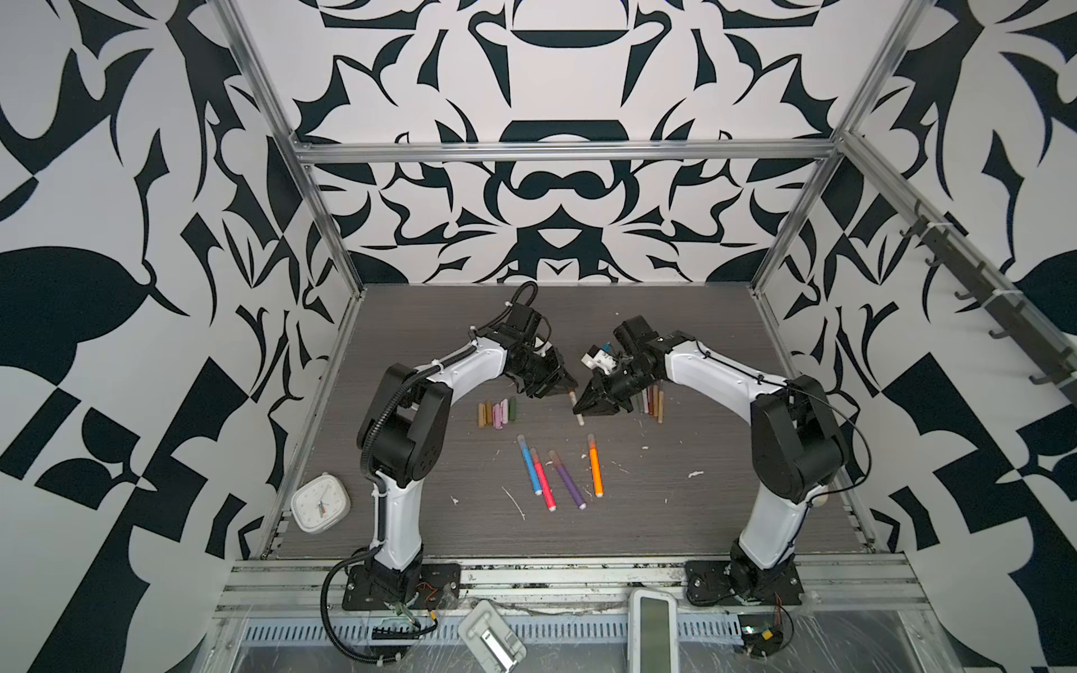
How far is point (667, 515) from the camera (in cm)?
83.4
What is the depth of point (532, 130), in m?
0.932
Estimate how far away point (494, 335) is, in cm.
72.9
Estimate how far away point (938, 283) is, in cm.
71.8
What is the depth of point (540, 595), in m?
0.743
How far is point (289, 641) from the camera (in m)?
0.704
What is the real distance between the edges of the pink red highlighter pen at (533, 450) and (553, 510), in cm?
12.4
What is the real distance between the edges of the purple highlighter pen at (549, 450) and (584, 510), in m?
0.136
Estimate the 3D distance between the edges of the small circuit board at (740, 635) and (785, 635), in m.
0.071
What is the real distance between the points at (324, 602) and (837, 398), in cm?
108.4
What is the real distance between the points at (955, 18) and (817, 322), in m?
0.585
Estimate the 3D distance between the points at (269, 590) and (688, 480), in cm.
81.8
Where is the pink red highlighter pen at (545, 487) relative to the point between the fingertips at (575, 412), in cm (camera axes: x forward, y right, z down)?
0.1, -6.1, 15.1
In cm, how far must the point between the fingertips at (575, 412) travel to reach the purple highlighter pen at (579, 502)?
17.6
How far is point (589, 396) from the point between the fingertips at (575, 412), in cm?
4.5
